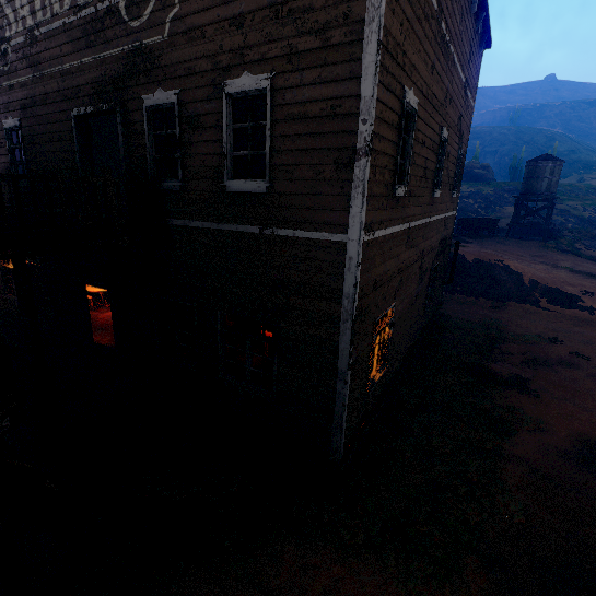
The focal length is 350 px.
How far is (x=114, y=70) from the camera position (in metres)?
6.76

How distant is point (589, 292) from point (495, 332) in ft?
27.2

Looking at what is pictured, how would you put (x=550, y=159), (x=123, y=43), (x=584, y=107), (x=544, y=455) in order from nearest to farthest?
(x=123, y=43)
(x=544, y=455)
(x=550, y=159)
(x=584, y=107)

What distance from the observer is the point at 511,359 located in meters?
12.9

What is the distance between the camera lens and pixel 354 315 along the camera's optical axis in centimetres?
561

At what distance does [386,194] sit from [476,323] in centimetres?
1320

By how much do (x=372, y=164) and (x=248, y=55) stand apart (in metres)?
2.58

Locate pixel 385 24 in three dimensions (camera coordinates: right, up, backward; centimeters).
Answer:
(112, 358, -462)

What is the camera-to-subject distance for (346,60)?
15.4 ft

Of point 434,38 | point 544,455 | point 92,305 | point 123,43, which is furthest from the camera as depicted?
point 92,305

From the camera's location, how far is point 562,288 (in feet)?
65.1

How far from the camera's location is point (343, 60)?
15.4 feet

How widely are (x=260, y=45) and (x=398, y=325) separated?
21.4 feet

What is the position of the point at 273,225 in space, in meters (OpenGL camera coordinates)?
(-0.42, 1.22, -5.83)

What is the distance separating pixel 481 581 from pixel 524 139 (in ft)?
276

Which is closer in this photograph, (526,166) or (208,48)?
(208,48)

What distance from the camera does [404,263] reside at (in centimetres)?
823

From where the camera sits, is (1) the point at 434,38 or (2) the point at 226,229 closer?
(2) the point at 226,229

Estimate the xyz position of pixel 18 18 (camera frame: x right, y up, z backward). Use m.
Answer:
(-6.69, 6.68, -7.90)

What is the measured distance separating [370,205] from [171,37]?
4.58 m

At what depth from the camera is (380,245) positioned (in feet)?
20.5

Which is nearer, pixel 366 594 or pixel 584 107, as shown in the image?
pixel 366 594

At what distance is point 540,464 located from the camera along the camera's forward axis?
8.17 metres
